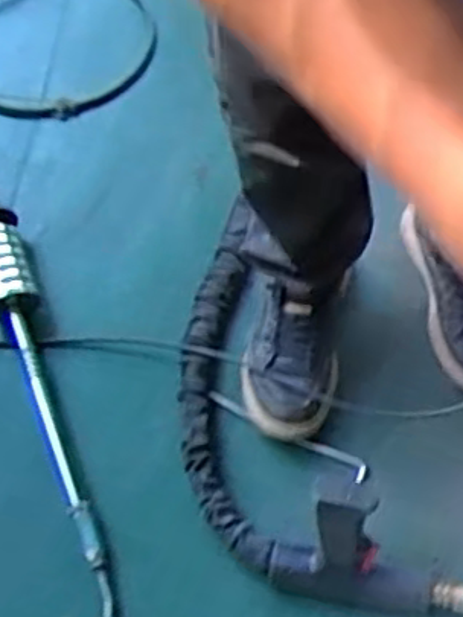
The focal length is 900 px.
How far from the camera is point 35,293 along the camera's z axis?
3.656 feet

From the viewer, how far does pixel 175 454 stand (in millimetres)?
1020

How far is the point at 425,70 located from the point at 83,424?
2.636 ft

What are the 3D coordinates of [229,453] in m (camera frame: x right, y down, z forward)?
(-0.002, 0.158, 0.989)

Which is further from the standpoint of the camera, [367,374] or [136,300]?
[136,300]

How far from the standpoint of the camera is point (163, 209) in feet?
4.04

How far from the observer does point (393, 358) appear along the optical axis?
1074 millimetres

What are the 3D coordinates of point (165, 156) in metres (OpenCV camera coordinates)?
(-0.090, -0.209, 1.261)

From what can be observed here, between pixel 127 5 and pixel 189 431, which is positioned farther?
pixel 127 5

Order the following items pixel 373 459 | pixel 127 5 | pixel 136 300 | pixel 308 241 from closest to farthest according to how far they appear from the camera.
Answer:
pixel 308 241, pixel 373 459, pixel 136 300, pixel 127 5

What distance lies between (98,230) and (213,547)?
445 mm

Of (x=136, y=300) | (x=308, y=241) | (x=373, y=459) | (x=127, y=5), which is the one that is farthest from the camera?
(x=127, y=5)

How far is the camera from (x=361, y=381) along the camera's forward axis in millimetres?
1048

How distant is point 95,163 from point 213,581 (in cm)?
58.2

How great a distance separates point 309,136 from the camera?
775 mm

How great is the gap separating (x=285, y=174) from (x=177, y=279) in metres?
0.40

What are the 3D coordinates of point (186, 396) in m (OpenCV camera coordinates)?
(-0.050, 0.100, 1.029)

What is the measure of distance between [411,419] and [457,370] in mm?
94

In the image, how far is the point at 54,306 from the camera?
111.1 cm

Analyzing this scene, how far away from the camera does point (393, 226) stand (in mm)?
1106

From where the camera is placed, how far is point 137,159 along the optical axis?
1252 mm

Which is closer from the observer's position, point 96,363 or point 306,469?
point 306,469

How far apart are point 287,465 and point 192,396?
134mm
